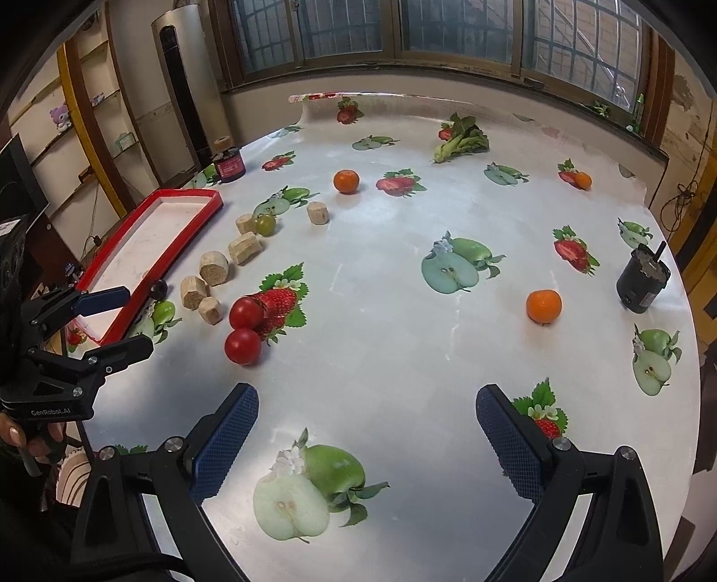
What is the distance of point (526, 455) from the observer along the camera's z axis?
0.065 metres

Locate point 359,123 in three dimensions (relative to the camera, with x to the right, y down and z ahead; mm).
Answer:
(-14, -446, 558)

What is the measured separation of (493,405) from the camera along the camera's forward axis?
9.5 centimetres

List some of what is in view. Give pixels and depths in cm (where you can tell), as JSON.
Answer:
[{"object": "black cup", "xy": [643, 279]}, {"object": "red-rimmed tray", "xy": [188, 194], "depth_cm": 39.2}]

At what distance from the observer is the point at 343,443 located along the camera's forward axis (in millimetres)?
184

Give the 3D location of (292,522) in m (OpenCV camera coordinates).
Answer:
(-0.052, 0.153, 0.149)

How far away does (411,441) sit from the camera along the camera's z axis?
181 mm

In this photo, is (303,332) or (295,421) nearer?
(295,421)

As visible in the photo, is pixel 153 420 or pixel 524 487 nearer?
pixel 524 487

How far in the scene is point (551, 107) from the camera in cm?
72.8

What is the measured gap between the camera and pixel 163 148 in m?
1.463

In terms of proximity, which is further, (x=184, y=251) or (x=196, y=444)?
(x=184, y=251)

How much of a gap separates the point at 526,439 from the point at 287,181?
0.473 metres

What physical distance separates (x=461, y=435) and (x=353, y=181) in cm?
33.2

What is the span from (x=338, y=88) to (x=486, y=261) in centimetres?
151.6

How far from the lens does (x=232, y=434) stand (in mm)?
84

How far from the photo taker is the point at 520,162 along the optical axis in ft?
1.387

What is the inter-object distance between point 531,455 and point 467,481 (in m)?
0.126
